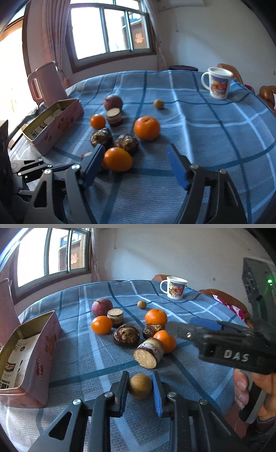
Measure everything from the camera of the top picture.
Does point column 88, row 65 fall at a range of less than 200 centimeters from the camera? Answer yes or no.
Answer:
yes
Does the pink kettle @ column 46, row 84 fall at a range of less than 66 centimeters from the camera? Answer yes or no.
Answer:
yes
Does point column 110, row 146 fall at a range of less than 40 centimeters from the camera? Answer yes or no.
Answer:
yes
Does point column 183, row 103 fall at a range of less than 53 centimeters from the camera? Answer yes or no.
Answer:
yes
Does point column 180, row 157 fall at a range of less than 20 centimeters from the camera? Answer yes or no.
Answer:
yes
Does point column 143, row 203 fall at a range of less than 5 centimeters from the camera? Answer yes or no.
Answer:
no
